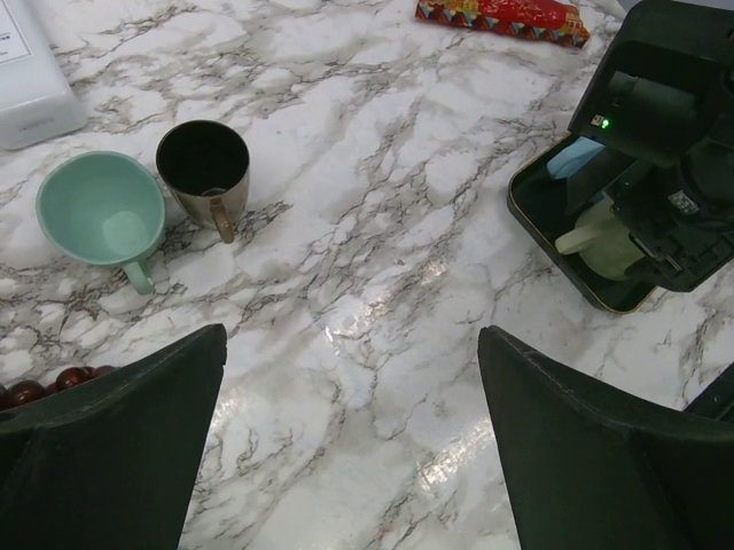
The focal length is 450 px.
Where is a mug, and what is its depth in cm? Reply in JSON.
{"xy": [100, 205], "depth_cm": 37.7}
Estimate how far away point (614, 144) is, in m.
0.250
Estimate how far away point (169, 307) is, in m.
0.380
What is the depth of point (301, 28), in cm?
49.7
